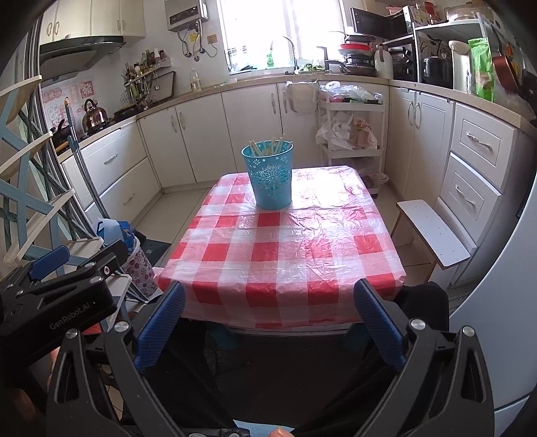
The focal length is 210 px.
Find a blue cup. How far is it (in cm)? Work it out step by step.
Pixel: (271, 177)
Edge pixels: (248, 177), (292, 172)
Span in pixels = sqrt((292 - 248)**2 + (177 - 172)**2) = 44 px
Real span ~ 10.9 cm
Distance from the camera = focal length * real span / span in pixels = 210 * 10.9 / 44 = 52.0 cm
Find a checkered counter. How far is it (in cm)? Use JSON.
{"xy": [302, 248], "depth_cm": 42.7}
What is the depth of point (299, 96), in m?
1.01
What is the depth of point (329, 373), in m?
0.54
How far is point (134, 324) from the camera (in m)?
0.07
